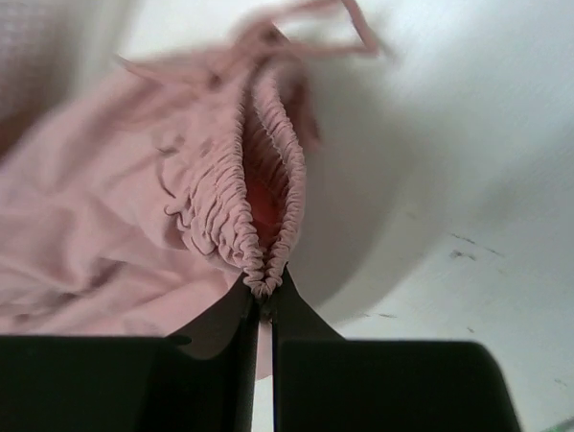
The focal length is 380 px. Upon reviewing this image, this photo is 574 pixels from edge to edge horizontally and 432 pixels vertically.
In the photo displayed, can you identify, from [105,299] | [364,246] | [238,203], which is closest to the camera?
[238,203]

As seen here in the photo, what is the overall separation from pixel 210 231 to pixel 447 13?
0.169m

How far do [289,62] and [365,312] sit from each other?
0.179 m

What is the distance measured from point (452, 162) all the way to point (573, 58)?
0.073m

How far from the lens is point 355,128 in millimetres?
239

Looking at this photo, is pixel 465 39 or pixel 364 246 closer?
pixel 465 39

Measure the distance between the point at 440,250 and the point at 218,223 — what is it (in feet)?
0.503

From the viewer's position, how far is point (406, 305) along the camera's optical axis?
26.2cm

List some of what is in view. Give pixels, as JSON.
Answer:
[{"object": "waistband", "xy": [264, 183]}]

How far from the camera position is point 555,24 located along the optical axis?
0.609ft

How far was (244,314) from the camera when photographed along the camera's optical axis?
92mm

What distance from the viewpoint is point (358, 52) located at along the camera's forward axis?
0.224 meters

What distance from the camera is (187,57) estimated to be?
25.8cm

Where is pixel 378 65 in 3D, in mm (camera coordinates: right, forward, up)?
(53, 222, 88)

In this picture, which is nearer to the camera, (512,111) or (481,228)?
(512,111)

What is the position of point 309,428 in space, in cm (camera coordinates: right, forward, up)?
(0.2, 2.8, -1.6)

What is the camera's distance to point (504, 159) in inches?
8.32

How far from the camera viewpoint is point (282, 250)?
0.465ft
